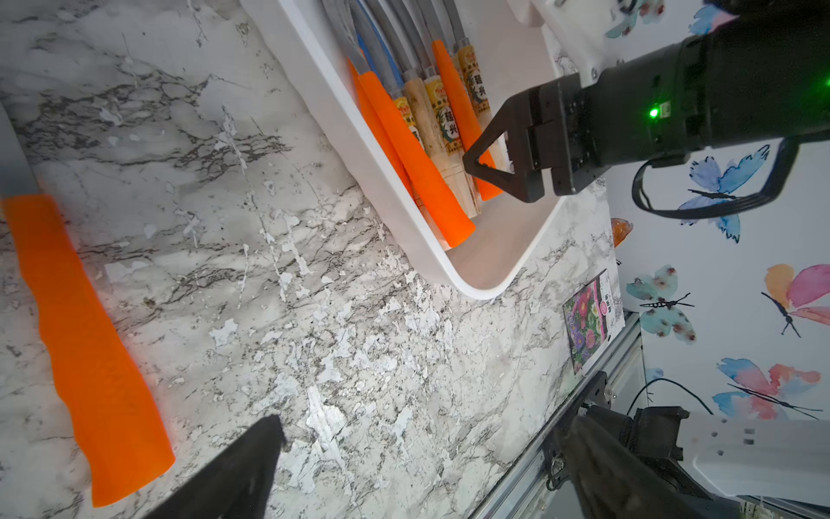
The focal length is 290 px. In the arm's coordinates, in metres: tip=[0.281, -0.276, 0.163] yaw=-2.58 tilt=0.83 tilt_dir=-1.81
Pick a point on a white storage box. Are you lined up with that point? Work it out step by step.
White storage box: at (321, 72)
Spot straight below the gripper: (292, 352)
Gap right in the image ≈ -0.009 m, ignoring height (the point only appears right of the landing spot because of the viewpoint)
Gap up in the image ≈ 0.151 m
Image right, in the arm's axes = (cos(yaw), sin(yaw)) = (cos(-2.58), sin(-2.58)) = (-0.846, -0.533)
Image up, in the arm's axes = (-sin(yaw), cos(yaw)) = (0.533, -0.846)
Move = gap right · image right + gap up · image up = -0.009 · (-0.846, -0.533) + 0.151 · (0.533, -0.846) = (0.088, -0.123) m
Target = tip + move = (0.281, -0.276) + (0.088, -0.123) = (0.369, -0.399) m
Length of the move = √(0.088² + (-0.123)²) = 0.151 m
Lined up (within 0.02 m)? 0.151 ≥ 0.02, so no
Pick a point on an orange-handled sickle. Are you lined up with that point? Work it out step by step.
Orange-handled sickle: at (122, 440)
Spot straight below the gripper: (292, 352)
Gap right in the image ≈ -0.085 m
Gap up in the image ≈ -0.028 m
Image right, in the arm's axes = (cos(yaw), sin(yaw)) = (cos(-2.58), sin(-2.58)) = (-0.846, -0.533)
Image up, in the arm's axes = (-sin(yaw), cos(yaw)) = (0.533, -0.846)
Move = gap right · image right + gap up · image up = -0.085 · (-0.846, -0.533) + (-0.028) · (0.533, -0.846) = (0.057, 0.069) m
Target = tip + move = (0.281, -0.276) + (0.057, 0.069) = (0.338, -0.207) m
Length of the move = √(0.057² + 0.069²) = 0.089 m
Lined up (within 0.02 m)? 0.089 ≥ 0.02, so no
